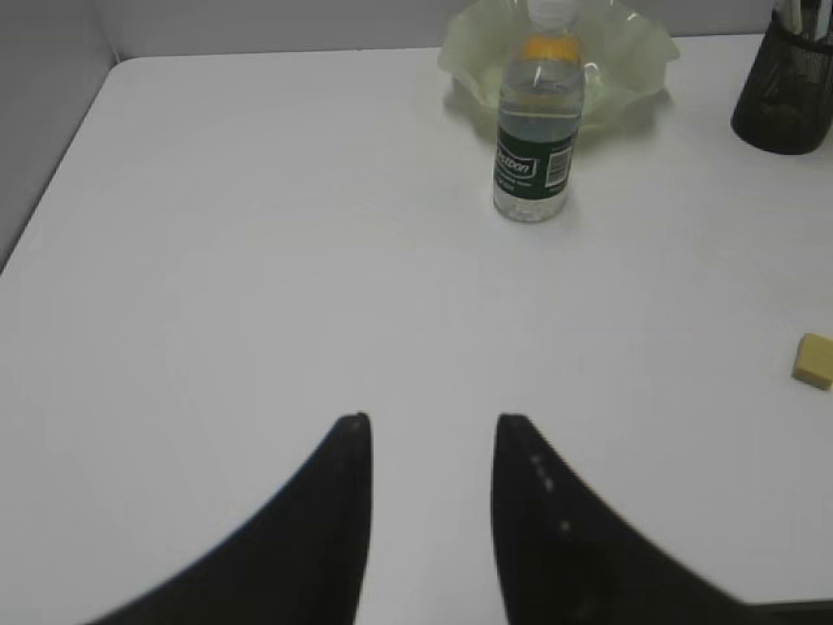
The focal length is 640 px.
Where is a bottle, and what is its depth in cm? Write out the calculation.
Pixel: (542, 91)
Edge pixels: (500, 105), (581, 114)
Size in the image = sqrt((581 - 500)^2 + (114 - 105)^2) = 81 px
Real size ≈ 5.5 cm
Depth = focal length * real size / size in the image = 640 * 5.5 / 81 = 43.5 cm
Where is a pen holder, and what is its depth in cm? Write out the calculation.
Pixel: (782, 116)
Edge pixels: (770, 152), (810, 41)
Size in the image = sqrt((810 - 770)^2 + (152 - 41)^2) = 118 px
Real size ≈ 9.4 cm
Depth = focal length * real size / size in the image = 640 * 9.4 / 118 = 51.0 cm
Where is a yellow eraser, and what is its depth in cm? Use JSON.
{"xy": [814, 361], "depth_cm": 40.2}
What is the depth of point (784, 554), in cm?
33.3
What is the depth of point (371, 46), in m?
0.689
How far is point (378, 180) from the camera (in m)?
0.545
